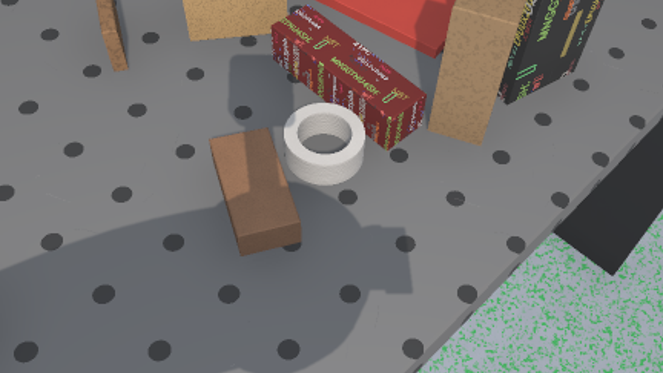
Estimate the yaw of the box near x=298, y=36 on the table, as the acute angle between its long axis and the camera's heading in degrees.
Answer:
45
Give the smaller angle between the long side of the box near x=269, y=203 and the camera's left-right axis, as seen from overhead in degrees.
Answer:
73
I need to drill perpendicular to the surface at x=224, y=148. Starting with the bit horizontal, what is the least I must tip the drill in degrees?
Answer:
90
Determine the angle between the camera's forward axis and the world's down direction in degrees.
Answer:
37
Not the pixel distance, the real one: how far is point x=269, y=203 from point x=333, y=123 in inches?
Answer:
3
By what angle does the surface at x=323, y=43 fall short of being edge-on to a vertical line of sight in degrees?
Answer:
90
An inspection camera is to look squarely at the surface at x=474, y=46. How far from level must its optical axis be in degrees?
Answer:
0
